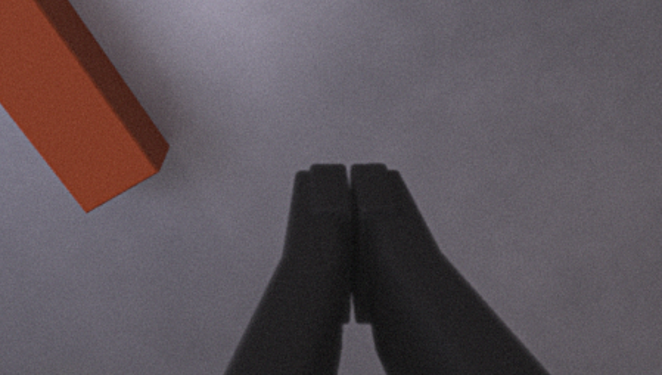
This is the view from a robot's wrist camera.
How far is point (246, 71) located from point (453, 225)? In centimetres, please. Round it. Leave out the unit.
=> 10
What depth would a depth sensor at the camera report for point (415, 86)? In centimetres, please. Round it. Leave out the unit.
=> 22
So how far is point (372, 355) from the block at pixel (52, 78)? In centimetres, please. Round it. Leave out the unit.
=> 16
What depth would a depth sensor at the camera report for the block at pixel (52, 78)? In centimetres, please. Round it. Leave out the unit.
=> 18
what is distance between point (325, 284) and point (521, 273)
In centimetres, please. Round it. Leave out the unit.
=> 18
